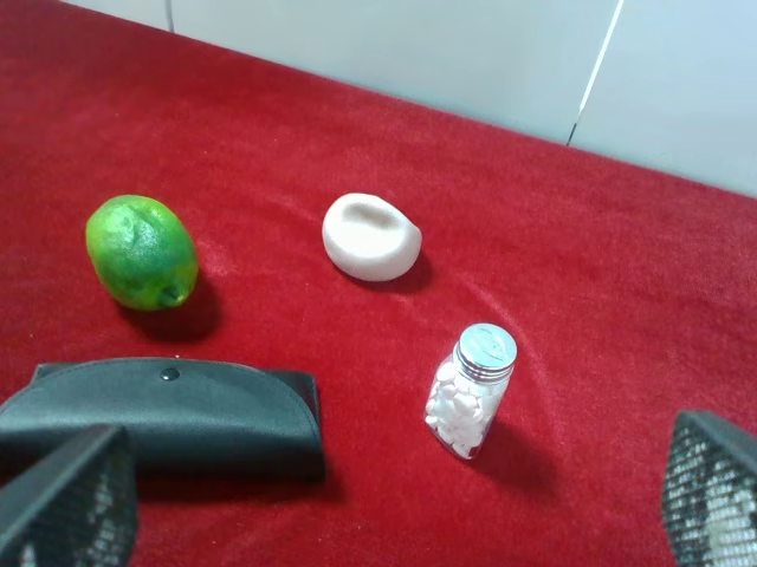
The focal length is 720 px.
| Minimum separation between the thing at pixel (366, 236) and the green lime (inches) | 3.6 inches |
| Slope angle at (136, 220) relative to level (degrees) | 3 deg |
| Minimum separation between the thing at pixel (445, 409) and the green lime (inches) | 6.5 inches |
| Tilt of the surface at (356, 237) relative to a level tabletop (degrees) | 23 deg |
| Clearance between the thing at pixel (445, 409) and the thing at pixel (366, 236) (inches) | 4.5 inches |
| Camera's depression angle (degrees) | 47 deg |
